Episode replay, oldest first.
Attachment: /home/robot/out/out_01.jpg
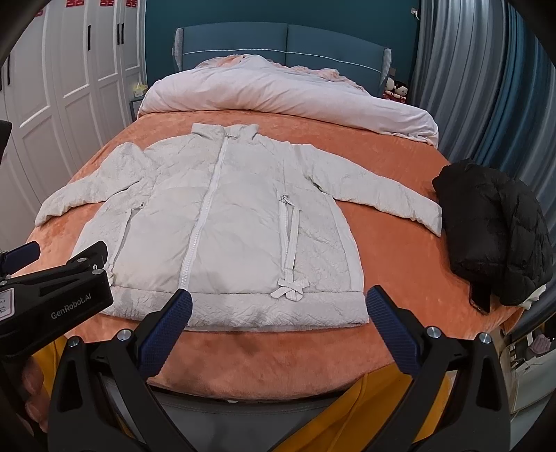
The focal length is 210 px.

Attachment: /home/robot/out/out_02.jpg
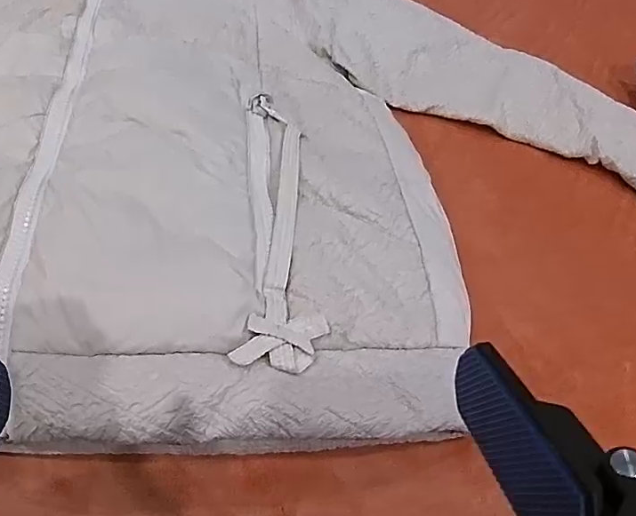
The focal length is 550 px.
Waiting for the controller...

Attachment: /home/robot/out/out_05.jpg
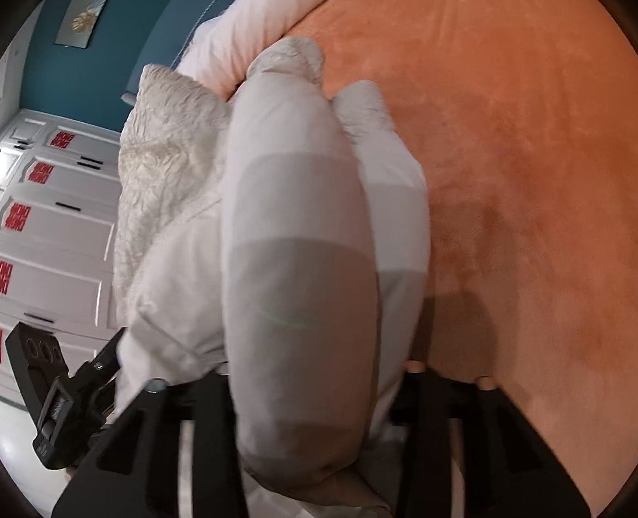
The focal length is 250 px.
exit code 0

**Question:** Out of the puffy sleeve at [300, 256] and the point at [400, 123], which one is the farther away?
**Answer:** point at [400, 123]

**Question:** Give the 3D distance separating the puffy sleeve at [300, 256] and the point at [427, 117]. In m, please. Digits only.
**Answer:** 0.136

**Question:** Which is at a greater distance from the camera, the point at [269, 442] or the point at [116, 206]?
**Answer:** point at [116, 206]

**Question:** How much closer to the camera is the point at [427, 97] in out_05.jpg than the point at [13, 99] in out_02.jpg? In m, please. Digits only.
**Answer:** 0.223

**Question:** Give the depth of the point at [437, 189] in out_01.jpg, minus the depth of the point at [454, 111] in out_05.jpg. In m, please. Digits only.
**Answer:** 0.422

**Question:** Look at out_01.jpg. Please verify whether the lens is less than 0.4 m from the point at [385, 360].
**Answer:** Yes

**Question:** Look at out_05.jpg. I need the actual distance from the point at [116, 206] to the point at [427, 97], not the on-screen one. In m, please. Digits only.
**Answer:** 1.911

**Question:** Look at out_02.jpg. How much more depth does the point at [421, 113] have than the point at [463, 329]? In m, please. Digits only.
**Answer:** 0.160

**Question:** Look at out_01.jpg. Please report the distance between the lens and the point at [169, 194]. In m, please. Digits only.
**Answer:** 0.408

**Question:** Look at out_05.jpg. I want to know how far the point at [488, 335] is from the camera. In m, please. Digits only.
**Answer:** 0.088

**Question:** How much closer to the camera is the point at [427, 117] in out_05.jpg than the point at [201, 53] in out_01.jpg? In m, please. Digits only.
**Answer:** 1.143

